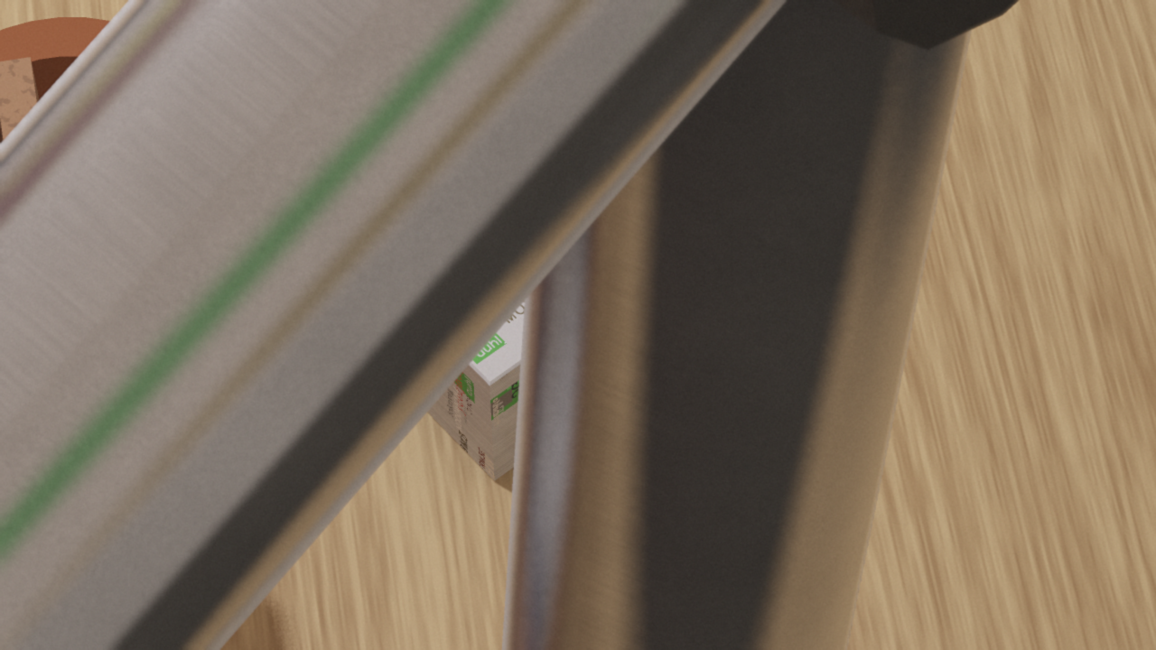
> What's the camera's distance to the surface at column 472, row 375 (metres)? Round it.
1.3 m
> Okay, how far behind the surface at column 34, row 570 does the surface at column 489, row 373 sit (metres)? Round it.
0.7 m
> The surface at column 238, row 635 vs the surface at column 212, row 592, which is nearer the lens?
the surface at column 212, row 592
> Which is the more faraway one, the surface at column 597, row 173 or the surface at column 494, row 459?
the surface at column 494, row 459
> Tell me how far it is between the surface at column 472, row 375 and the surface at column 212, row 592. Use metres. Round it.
0.7 m
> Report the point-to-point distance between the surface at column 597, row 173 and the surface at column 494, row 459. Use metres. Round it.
0.7 m
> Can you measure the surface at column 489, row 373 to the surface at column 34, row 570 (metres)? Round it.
0.7 m
